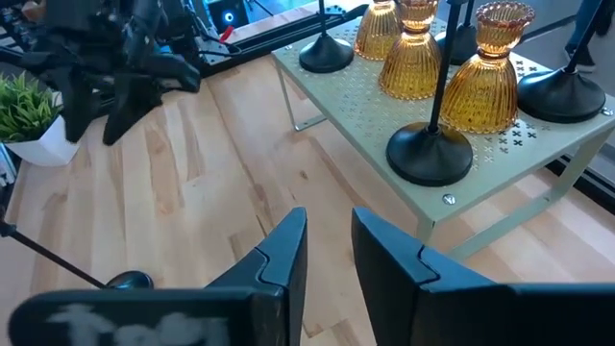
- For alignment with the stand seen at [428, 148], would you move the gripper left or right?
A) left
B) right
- B) right
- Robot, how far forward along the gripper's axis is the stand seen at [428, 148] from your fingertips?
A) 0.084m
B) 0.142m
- B) 0.142m
